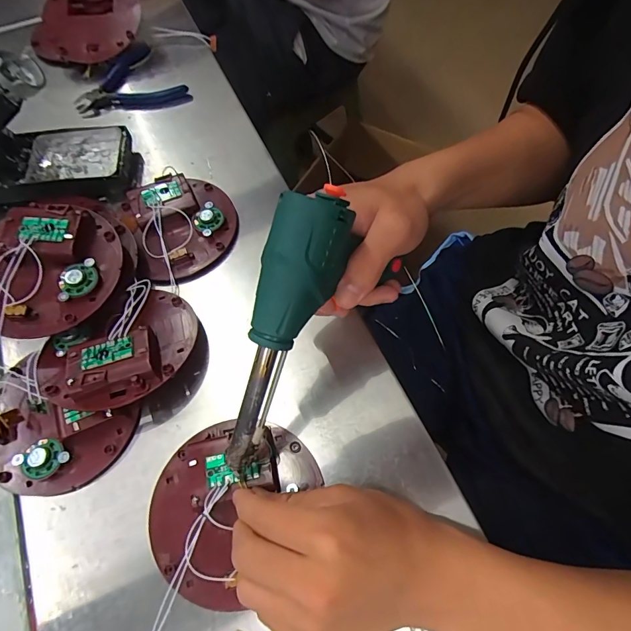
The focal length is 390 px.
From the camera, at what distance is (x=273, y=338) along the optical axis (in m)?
0.219

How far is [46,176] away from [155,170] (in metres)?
0.108

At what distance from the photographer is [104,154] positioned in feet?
1.459

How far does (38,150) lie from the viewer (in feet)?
1.455

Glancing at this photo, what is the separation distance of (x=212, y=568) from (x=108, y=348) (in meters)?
0.171

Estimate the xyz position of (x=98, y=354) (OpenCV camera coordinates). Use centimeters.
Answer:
(-15.9, 3.0, 29.5)

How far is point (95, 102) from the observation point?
503 millimetres

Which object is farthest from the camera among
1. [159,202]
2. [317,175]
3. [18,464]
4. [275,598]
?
[317,175]

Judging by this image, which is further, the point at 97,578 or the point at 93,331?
the point at 93,331

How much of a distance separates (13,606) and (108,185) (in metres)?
0.362

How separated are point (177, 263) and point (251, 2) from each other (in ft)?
2.171

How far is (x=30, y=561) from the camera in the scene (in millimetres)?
275

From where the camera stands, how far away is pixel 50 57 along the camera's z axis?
559 mm

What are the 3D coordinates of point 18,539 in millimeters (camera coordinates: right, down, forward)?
(-212, 161, 283)

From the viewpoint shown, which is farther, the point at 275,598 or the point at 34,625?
the point at 34,625

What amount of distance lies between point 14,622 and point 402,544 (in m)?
0.261

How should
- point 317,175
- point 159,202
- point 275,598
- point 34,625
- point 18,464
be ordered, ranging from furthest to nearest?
point 317,175 → point 159,202 → point 18,464 → point 34,625 → point 275,598

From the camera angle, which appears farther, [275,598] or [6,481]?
[6,481]

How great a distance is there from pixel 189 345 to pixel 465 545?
239 mm

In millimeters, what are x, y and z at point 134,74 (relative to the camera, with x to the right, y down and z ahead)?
(-233, -311, 535)

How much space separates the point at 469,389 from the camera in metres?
0.432

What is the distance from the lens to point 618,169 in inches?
9.02

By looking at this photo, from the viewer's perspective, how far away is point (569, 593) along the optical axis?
7.89 inches
